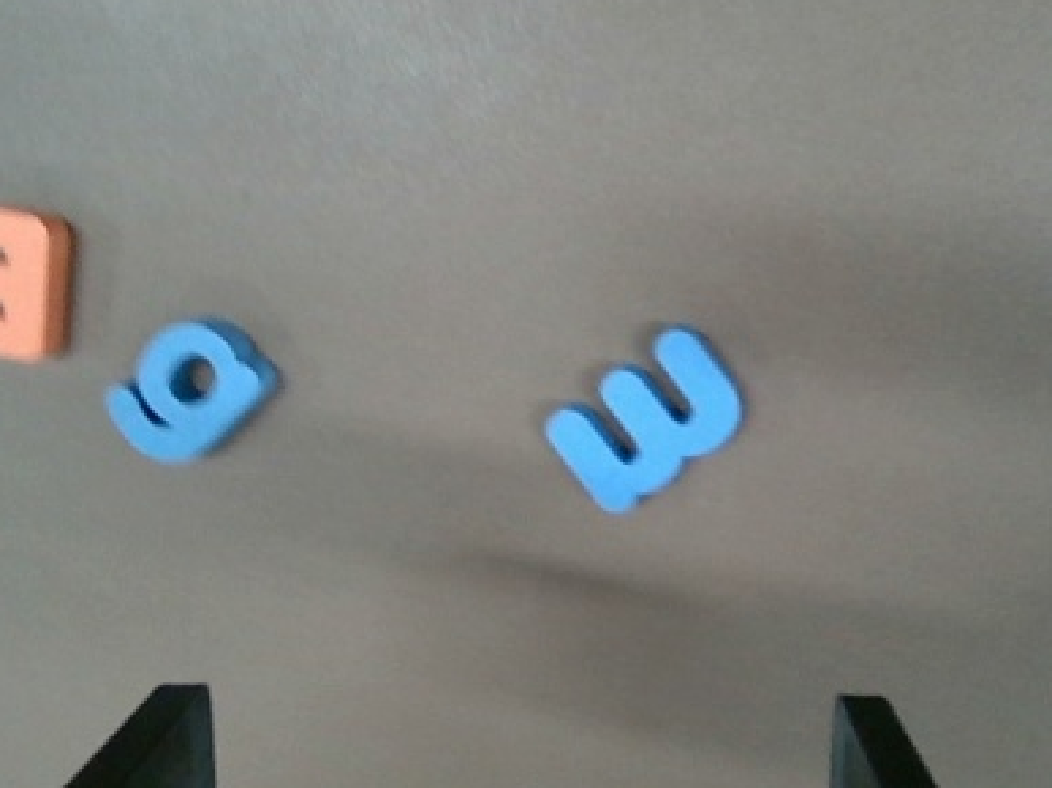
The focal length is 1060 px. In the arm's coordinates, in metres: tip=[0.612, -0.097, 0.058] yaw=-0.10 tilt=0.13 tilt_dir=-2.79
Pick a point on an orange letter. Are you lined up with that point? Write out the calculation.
Orange letter: at (23, 327)
Spot straight below the gripper: (577, 591)
Gap right in the image ≈ -0.118 m
Gap up in the image ≈ 0.058 m
Image right, in the arm's axes = (cos(yaw), sin(yaw)) = (cos(-0.10), sin(-0.10)) = (0.995, -0.100)
Image up, in the arm's axes = (-sin(yaw), cos(yaw)) = (0.100, 0.995)
Move = gap right × image right + gap up × image up = -0.118 × (0.995, -0.100) + 0.058 × (0.100, 0.995) = (-0.112, 0.070) m
Goal = tip + move = (0.612, -0.097) + (-0.112, 0.070) = (0.500, -0.027) m
Distance to move = √((-0.112)² + 0.070²) = 0.132 m
Lined up (within 0.02 m)? 0.132 ≥ 0.02, so no
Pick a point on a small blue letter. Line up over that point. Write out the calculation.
Small blue letter: at (621, 476)
Spot straight below the gripper: (577, 591)
Gap right in the image ≈ 0.011 m
Gap up in the image ≈ 0.028 m
Image right, in the arm's axes = (cos(yaw), sin(yaw)) = (cos(-0.10), sin(-0.10)) = (0.995, -0.100)
Image up, in the arm's axes = (-sin(yaw), cos(yaw)) = (0.100, 0.995)
Move = gap right × image right + gap up × image up = 0.011 × (0.995, -0.100) + 0.028 × (0.100, 0.995) = (0.014, 0.027) m
Goal = tip + move = (0.612, -0.097) + (0.014, 0.027) = (0.626, -0.070) m
Distance to move = √(0.014² + 0.027²) = 0.030 m
Already lined up (within 0.02 m)? 0.030 ≥ 0.02, so no
